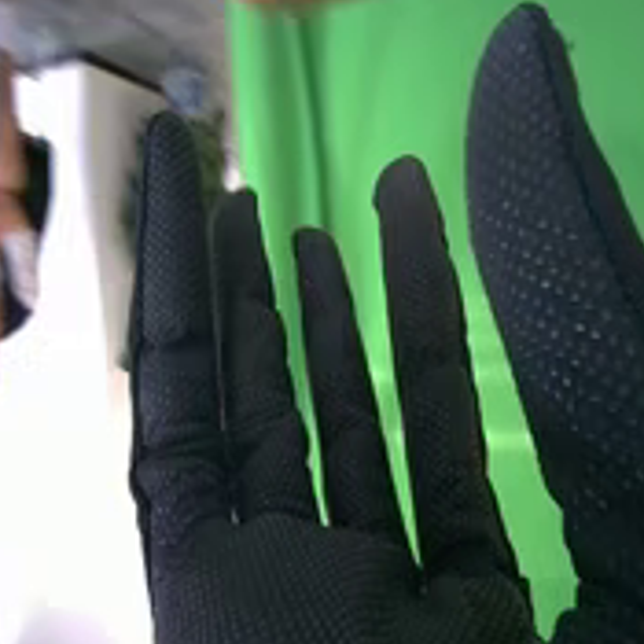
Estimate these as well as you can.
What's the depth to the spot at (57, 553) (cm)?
The estimated depth of the spot at (57, 553) from the camera is 277.4 cm.
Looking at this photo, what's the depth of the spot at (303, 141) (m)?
In this image, the depth of the spot at (303, 141) is roughly 1.247 m.
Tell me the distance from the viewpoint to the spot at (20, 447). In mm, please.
The spot at (20, 447) has a depth from the camera of 2790 mm.
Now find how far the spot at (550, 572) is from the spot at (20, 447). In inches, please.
Taking depth into account, the spot at (20, 447) and the spot at (550, 572) are 121.2 in apart.
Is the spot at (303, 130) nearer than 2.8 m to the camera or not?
Yes
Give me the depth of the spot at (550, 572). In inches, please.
From the lens, the spot at (550, 572) is about 41.9 in away.
